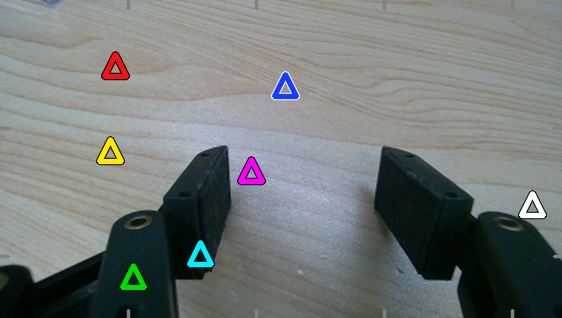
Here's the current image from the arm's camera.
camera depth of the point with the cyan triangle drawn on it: 70 millimeters
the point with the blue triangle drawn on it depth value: 139 millimeters
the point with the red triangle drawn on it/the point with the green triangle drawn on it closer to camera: the point with the green triangle drawn on it
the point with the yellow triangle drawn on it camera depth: 122 millimeters
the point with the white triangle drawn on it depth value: 111 millimeters
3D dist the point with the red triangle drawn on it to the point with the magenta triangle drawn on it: 92 millimeters
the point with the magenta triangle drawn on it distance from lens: 118 millimeters
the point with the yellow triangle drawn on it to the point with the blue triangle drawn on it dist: 83 millimeters
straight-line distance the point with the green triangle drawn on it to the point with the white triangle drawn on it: 138 millimeters
